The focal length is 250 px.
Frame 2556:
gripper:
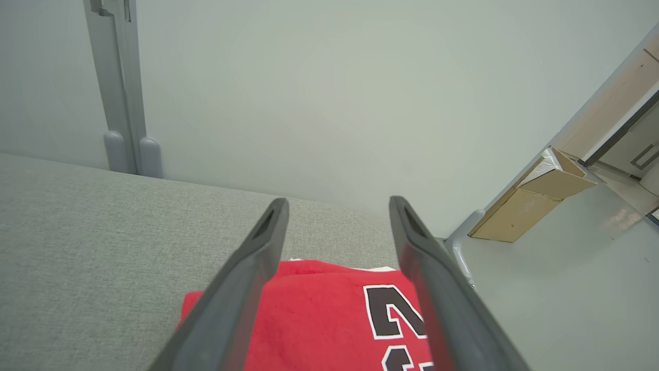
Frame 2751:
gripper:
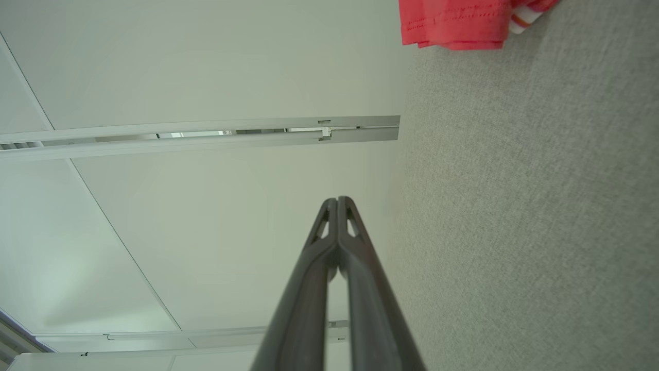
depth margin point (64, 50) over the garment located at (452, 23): 40.6 cm
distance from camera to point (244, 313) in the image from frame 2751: 115.5 cm
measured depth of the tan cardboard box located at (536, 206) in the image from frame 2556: 102.5 cm
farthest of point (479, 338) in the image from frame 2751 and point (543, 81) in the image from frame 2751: point (479, 338) in the image from frame 2751
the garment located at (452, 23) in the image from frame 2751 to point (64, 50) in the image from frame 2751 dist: 83.3 cm
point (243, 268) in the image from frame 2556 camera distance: 7.7 cm
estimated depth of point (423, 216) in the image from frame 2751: 30.9 cm
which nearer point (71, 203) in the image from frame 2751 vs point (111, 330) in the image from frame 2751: point (71, 203) in the image from frame 2751
